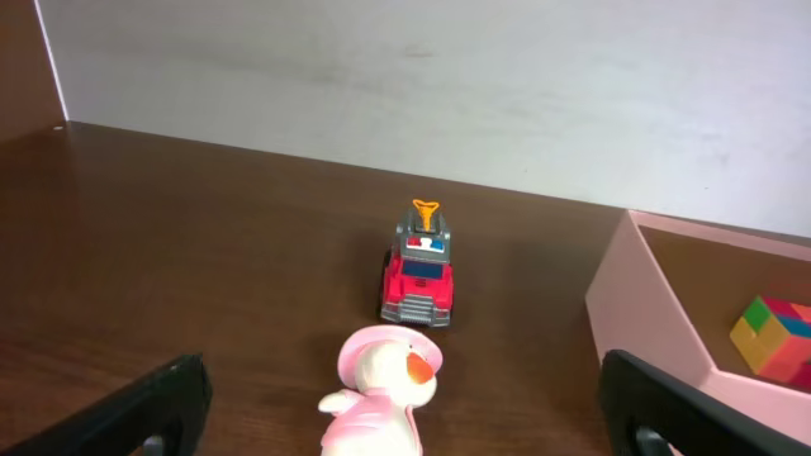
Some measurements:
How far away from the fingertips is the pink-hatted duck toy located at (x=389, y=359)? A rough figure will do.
15 cm
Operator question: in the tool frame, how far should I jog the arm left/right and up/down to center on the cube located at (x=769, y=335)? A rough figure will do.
right: 30 cm and down: 15 cm
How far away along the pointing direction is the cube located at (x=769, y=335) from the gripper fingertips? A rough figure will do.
19 cm
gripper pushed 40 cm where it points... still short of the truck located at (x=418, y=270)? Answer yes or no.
no
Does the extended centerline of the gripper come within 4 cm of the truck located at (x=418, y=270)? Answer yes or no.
no
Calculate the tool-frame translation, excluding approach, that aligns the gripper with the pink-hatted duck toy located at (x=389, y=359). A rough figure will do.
left: 1 cm and down: 10 cm
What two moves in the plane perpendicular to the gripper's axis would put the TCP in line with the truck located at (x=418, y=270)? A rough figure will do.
right: 1 cm and down: 10 cm
